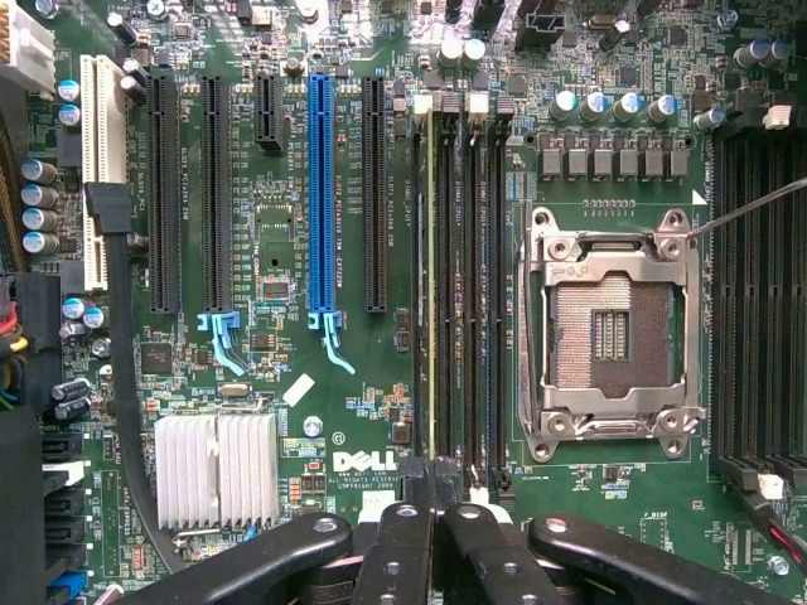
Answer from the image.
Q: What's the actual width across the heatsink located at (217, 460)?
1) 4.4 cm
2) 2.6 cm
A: 1
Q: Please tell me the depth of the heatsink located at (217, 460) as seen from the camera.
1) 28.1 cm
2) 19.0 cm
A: 2
